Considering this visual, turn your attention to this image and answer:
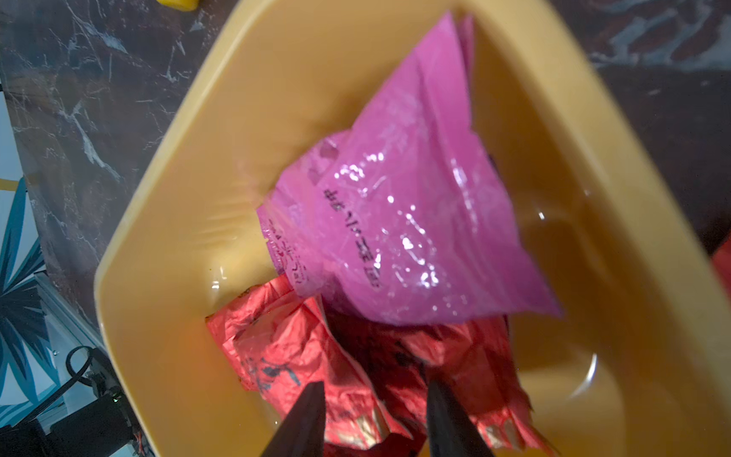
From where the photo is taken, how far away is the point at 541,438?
84mm

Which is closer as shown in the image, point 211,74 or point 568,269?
point 211,74

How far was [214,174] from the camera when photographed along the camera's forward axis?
115 mm

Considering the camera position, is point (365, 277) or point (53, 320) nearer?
point (365, 277)

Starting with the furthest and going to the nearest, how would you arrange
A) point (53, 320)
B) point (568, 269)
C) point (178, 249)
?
point (53, 320) > point (178, 249) > point (568, 269)

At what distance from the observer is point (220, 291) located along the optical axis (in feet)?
0.682

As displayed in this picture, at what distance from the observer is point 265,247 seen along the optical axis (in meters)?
0.175

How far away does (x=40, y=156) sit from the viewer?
0.355m

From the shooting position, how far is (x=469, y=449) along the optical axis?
6.4 centimetres

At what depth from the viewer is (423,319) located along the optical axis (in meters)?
0.071

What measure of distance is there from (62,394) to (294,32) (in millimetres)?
559

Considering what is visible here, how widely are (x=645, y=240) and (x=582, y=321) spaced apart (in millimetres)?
76

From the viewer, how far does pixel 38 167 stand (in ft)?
1.213

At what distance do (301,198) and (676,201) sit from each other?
0.368 feet

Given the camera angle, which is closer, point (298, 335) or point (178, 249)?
point (298, 335)

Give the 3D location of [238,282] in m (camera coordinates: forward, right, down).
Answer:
(0.197, -0.086, 0.034)

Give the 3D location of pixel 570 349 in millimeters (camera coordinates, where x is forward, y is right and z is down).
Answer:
(101, 75, 41)

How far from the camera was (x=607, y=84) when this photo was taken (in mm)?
86

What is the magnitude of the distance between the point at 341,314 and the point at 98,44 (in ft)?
0.936

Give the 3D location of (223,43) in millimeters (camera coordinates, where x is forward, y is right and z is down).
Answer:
(71, -35, -42)

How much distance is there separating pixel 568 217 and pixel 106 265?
0.201 meters

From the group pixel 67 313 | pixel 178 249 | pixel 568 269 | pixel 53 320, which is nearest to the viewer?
pixel 568 269

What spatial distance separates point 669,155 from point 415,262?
0.279 ft
